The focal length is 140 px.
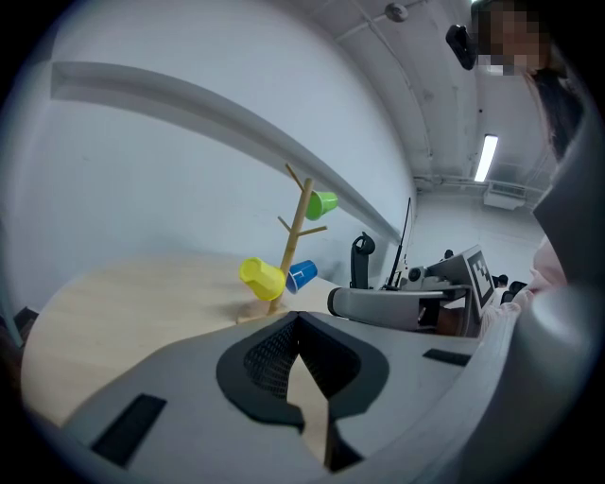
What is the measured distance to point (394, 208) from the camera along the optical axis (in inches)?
77.69

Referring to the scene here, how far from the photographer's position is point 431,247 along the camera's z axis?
9.290 ft

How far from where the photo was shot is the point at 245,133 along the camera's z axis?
0.70m

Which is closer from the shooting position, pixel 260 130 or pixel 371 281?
pixel 260 130

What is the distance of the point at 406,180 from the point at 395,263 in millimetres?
1956

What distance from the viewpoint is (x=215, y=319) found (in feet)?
0.82

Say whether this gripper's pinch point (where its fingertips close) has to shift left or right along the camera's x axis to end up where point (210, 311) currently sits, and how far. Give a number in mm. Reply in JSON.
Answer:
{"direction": "left", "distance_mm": 209}

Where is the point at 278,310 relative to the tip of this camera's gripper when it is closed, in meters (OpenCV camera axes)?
(-0.064, 0.139, 0.241)

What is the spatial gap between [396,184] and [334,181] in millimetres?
1474

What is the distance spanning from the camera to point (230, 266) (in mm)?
604

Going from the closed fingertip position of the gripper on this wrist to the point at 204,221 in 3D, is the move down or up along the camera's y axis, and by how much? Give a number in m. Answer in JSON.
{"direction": "up", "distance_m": 0.138}

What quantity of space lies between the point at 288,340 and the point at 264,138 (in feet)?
3.26

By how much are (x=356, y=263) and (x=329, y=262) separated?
39.8 cm

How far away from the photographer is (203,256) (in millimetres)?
610

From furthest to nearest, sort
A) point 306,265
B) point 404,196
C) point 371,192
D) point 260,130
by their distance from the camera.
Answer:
1. point 404,196
2. point 371,192
3. point 260,130
4. point 306,265

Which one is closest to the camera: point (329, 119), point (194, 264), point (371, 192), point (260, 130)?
point (194, 264)

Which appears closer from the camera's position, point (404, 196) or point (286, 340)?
point (286, 340)

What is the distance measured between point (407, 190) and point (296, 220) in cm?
323.2

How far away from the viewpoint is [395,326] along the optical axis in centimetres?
7.7

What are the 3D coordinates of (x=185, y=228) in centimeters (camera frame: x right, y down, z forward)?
(-59.0, -4.8, 62.5)

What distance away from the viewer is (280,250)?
3.346 feet

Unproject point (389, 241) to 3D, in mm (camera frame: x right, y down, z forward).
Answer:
(1736, 77, 2490)

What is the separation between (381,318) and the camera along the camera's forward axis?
80mm

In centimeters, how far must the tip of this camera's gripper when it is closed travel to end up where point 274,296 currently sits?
18.2

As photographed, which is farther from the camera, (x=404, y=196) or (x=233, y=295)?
(x=404, y=196)

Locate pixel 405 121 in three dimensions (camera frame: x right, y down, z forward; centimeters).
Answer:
(166.3, -184.0, 157.3)

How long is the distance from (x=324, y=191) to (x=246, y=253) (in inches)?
31.69
